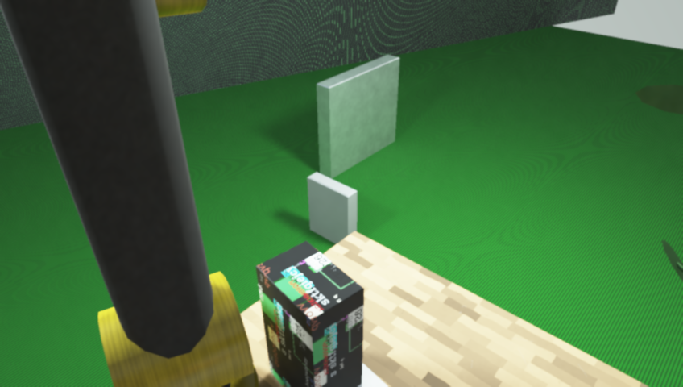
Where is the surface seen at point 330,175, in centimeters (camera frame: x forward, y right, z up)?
(231.5, -5.0, 8.4)

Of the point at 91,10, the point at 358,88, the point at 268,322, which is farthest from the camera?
the point at 358,88

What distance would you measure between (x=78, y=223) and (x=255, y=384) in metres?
1.807

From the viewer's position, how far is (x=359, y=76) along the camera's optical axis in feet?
7.231

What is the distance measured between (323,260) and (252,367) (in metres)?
0.125

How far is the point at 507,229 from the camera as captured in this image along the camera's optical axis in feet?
6.575

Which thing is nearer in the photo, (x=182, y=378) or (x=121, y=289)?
(x=121, y=289)

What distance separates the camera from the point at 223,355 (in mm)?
465

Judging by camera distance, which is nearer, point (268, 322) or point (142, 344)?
point (142, 344)

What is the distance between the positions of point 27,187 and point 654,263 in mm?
2645

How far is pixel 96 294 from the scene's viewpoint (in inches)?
67.72

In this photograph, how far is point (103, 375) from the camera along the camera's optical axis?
57.06 inches

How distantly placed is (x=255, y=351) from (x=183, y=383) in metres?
0.180

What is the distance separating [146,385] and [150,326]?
0.060 meters

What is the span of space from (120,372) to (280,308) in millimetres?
152

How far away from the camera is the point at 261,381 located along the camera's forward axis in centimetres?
59.3

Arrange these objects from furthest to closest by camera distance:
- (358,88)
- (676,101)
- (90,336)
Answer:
(358,88) > (90,336) > (676,101)

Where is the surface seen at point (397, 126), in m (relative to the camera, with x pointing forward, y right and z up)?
(2.779, 0.312, 0.370)

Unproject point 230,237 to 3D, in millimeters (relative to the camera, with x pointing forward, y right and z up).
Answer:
(1976, -438, -174)

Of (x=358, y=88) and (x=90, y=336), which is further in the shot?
(x=358, y=88)

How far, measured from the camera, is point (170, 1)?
14.99 inches

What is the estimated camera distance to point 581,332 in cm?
156.5

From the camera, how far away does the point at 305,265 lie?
0.509 meters
